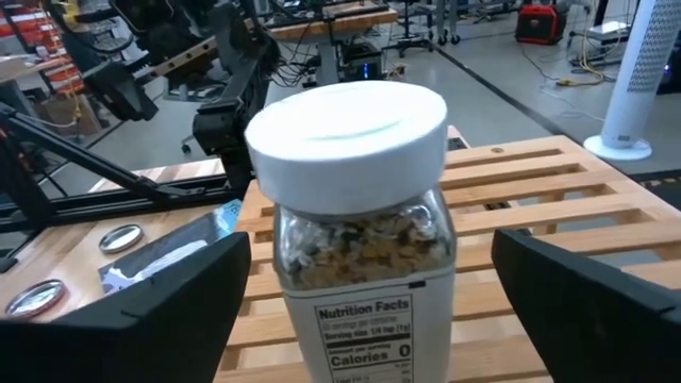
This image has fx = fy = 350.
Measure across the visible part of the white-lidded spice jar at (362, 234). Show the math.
Real size: about 4.1 cm
Edges: (275, 241), (452, 228)
Size in the image = sqrt((452 - 275)^2 + (241 - 228)^2) = 177 px
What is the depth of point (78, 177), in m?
2.307
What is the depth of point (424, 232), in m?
0.074
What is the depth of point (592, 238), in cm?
17.2
